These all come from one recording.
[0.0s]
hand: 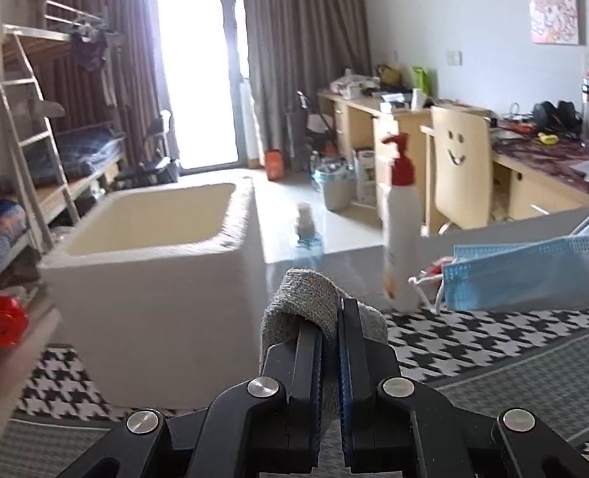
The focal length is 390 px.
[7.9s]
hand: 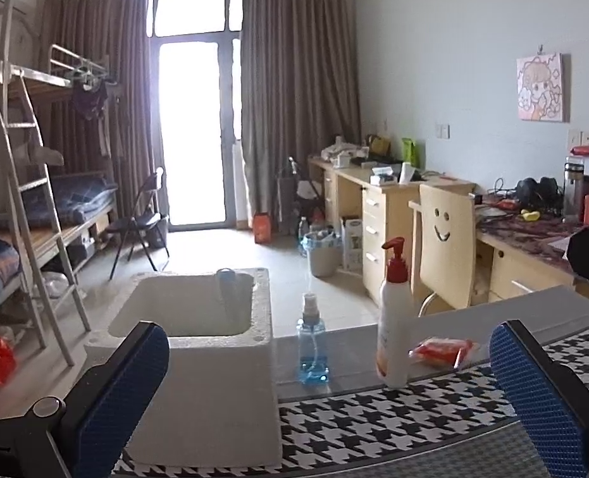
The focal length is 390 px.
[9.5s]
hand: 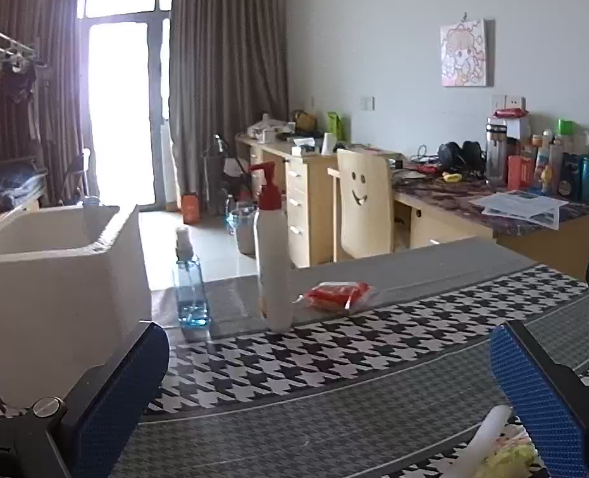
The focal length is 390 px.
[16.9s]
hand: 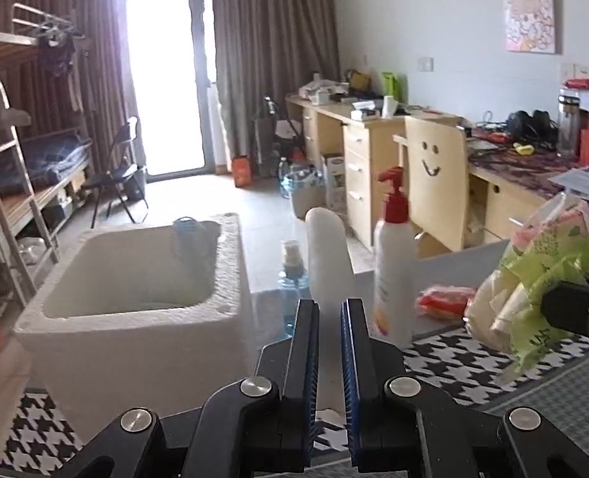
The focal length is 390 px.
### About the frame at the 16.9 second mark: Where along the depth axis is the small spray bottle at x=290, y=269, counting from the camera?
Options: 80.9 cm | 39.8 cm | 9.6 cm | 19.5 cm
39.8 cm

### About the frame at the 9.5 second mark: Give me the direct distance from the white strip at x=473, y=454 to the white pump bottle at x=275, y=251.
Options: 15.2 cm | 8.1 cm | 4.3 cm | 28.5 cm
28.5 cm

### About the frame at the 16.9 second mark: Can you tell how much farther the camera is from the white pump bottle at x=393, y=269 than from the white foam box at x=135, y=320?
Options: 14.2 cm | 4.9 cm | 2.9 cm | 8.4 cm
14.2 cm

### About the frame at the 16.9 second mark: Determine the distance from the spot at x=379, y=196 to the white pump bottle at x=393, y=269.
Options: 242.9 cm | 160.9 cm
160.9 cm

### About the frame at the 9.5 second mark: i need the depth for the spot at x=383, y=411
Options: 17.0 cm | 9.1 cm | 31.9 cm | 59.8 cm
31.9 cm

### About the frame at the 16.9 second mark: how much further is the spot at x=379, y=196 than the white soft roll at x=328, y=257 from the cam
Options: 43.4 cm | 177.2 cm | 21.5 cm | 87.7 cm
177.2 cm

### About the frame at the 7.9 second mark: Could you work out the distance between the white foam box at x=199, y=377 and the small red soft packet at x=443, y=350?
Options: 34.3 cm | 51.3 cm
34.3 cm

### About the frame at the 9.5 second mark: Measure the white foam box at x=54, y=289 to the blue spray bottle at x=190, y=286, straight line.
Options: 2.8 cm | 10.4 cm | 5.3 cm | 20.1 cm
20.1 cm

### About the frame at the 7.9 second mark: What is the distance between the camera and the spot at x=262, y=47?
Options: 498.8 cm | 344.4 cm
344.4 cm

